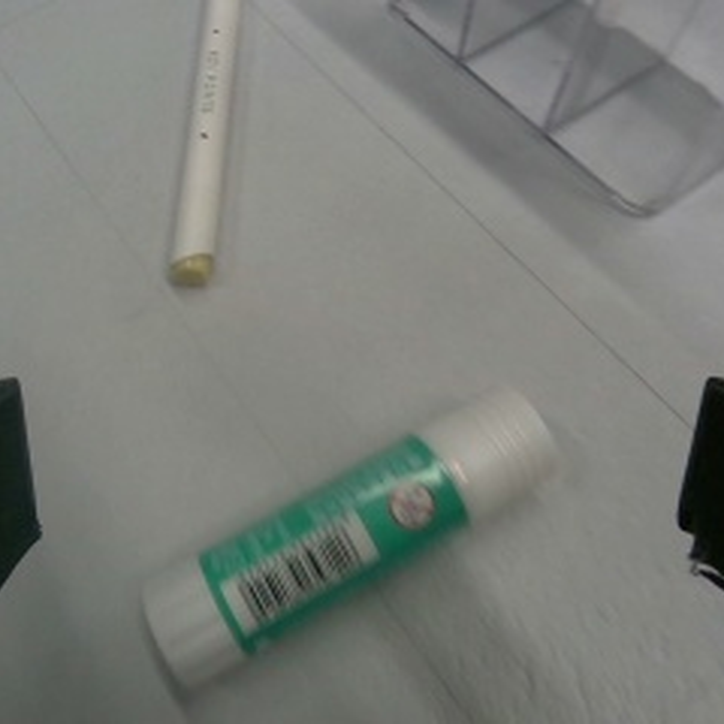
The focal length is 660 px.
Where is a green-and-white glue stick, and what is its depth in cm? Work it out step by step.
Position in the image: (230, 598)
Opposite edges: (158, 641), (543, 428)
Size in the image = sqrt((543 - 158)^2 + (641 - 428)^2) = 440 px
True size: about 9.7 cm
Distance from the camera = focal length * true size / size in the image = 660 * 9.7 / 440 = 14.5 cm
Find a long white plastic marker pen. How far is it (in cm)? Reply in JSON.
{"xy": [194, 224], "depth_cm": 19.5}
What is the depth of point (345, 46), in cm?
23.7
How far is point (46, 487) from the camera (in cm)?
17.5
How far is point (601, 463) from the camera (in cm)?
17.1
